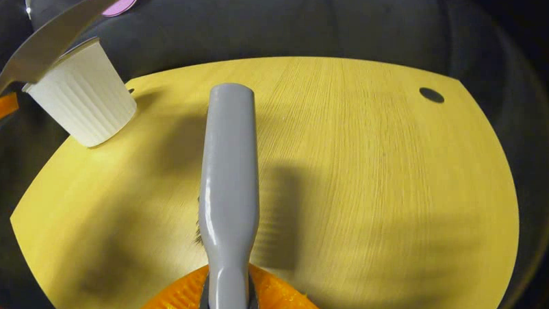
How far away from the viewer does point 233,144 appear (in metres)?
0.115

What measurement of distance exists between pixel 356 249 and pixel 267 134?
0.511 ft

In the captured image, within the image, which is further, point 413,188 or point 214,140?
point 413,188

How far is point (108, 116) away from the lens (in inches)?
11.53

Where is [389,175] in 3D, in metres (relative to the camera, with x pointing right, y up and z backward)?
(0.110, -0.016, -0.194)

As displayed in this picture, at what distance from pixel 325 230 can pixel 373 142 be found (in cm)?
11.7

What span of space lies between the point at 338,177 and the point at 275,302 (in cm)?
13.6

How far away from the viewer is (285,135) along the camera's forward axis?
0.239 meters

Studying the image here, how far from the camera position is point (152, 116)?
324mm

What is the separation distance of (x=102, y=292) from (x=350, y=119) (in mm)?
341

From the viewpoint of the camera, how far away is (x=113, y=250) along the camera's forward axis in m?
0.167

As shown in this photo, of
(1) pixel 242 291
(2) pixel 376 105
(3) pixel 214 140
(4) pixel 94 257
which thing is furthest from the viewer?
(2) pixel 376 105

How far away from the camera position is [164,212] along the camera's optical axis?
0.194 m

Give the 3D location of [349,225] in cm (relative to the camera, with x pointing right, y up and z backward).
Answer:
(6.2, -5.9, -16.4)

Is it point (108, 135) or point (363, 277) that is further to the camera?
point (108, 135)

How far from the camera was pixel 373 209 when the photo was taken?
171 millimetres

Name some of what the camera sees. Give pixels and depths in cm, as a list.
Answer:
- broom (228, 181): 10.4 cm

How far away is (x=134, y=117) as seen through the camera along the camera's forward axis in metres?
0.338
